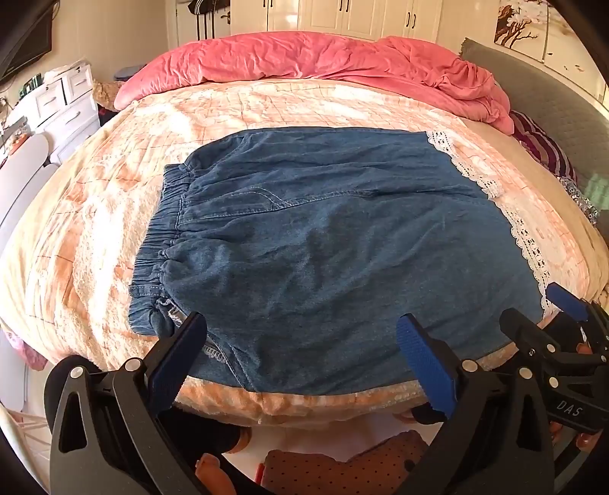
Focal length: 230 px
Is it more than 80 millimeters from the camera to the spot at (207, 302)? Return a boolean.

True

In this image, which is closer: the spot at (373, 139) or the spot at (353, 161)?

Closer: the spot at (353, 161)

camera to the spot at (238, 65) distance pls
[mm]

593 millimeters, roughly.

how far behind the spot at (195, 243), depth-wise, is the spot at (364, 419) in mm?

311 millimeters behind.

